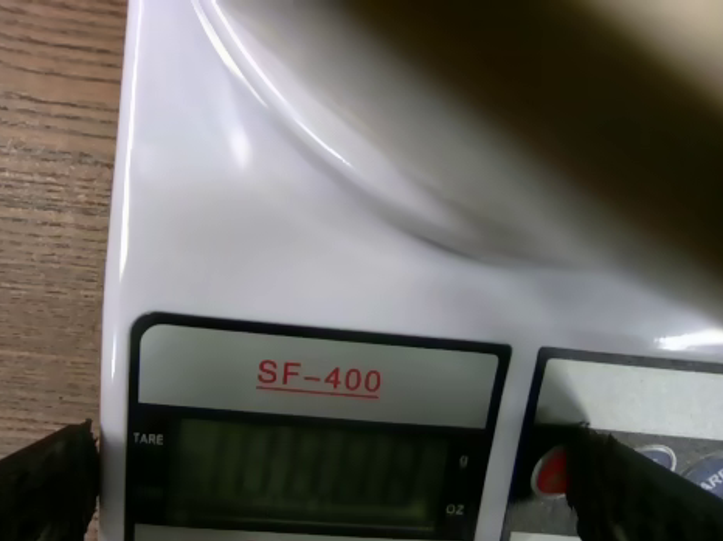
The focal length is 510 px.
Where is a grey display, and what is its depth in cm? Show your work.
Location: (297, 465)
Opposite edges: (172, 470), (442, 479)
Size in pixels = sqrt((442 - 172)^2 + (479 - 470)^2) = 270 px
Real size: about 5.0 cm
Distance from the camera = focal length * real size / size in pixels = 510 * 5.0 / 270 = 9.4 cm
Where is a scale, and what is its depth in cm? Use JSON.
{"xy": [311, 231], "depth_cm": 8.7}
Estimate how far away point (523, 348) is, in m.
0.092
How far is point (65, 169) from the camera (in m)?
0.108
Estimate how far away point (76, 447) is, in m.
0.089
